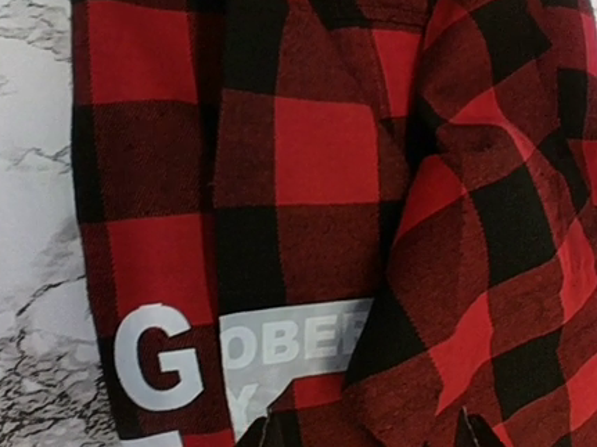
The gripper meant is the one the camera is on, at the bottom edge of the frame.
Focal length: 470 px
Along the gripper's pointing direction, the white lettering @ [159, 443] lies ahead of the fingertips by 2.3 cm.
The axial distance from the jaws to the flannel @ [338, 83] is 9.7 cm.
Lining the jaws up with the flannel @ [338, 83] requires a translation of 1.0 cm left and 5.6 cm up.
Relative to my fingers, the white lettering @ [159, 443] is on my left.
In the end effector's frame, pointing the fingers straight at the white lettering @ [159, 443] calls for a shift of 7.0 cm left and 4.5 cm down.
